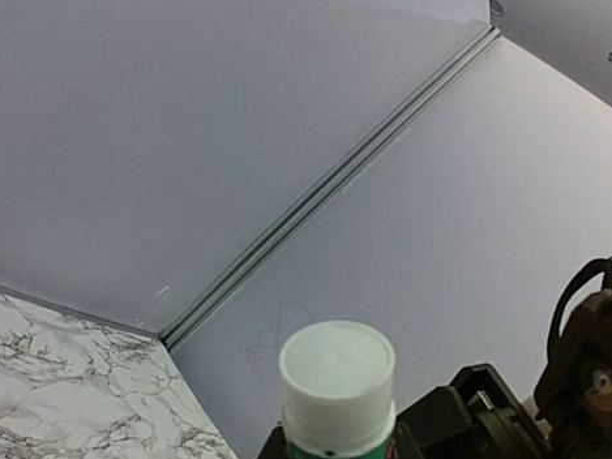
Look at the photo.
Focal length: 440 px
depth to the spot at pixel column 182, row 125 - 56 cm.
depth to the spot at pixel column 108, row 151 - 52 cm.
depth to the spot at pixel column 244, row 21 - 51 cm.
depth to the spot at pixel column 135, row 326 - 76 cm.
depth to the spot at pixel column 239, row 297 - 83 cm.
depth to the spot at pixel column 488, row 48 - 84 cm.
